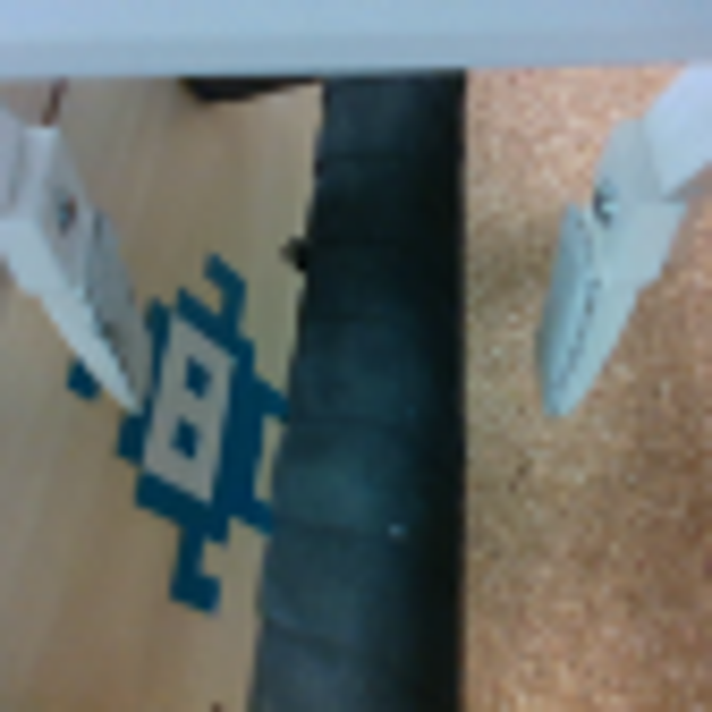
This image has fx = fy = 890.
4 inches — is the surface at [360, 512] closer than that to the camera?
no
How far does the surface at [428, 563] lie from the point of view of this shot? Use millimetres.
144 millimetres
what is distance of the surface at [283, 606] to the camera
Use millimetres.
141 millimetres
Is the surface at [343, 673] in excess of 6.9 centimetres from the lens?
yes
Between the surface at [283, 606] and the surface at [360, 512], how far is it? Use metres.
0.019 metres
